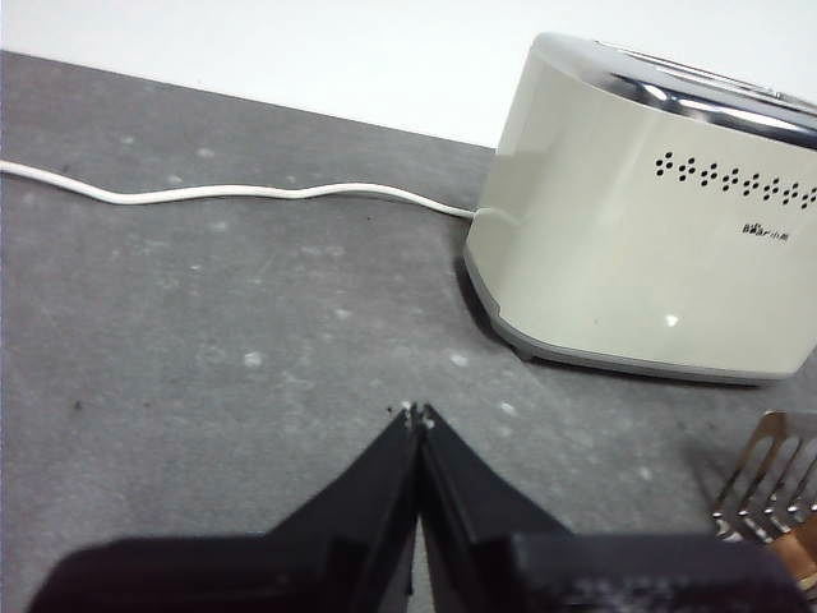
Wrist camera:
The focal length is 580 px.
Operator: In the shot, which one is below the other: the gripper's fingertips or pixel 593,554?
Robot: pixel 593,554
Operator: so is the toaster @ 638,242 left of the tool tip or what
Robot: no
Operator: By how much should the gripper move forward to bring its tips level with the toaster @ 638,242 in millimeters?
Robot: approximately 196 millimetres
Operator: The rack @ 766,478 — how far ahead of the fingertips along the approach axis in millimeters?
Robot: approximately 171 millimetres
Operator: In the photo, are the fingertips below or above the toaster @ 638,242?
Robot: below
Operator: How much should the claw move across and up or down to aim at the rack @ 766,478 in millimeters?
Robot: right: 205 millimetres / down: 143 millimetres
